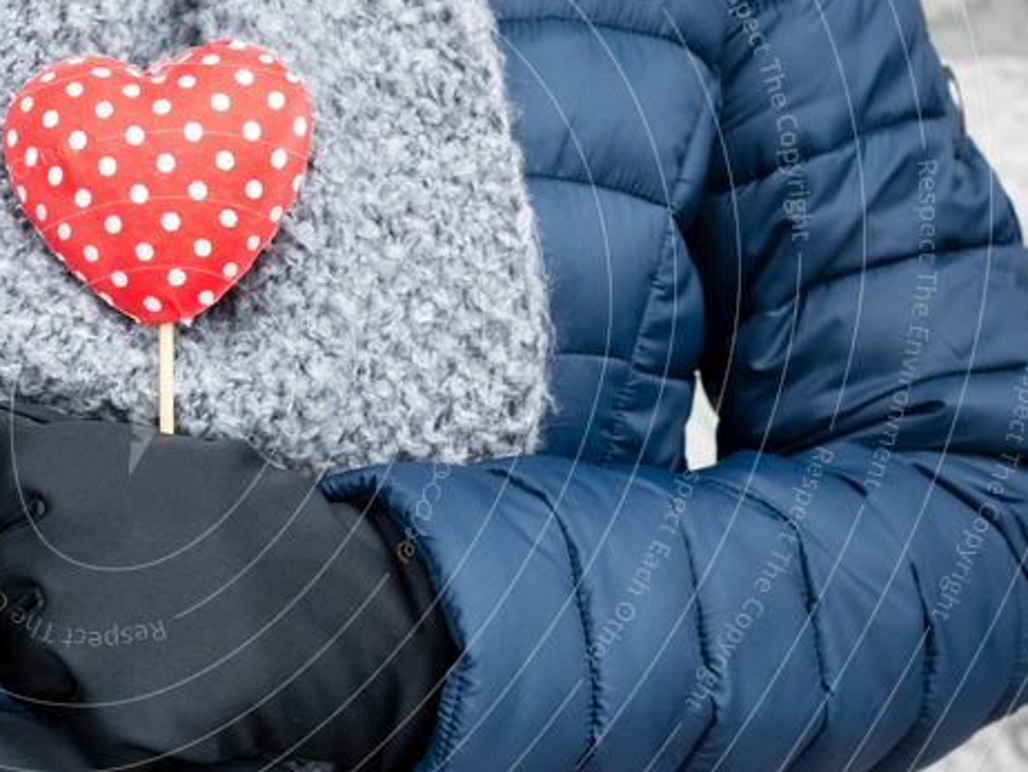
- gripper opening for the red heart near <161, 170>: 8 centimetres.
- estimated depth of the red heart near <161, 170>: 91 centimetres.
